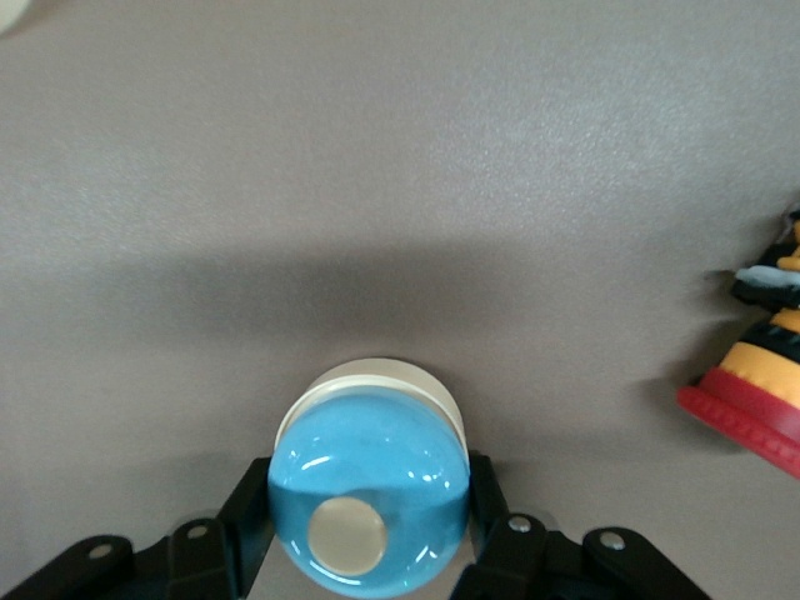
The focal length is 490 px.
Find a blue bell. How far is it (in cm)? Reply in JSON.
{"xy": [369, 499], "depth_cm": 12.2}
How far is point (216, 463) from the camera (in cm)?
16.6
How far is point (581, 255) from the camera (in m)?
0.142
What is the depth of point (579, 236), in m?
0.141
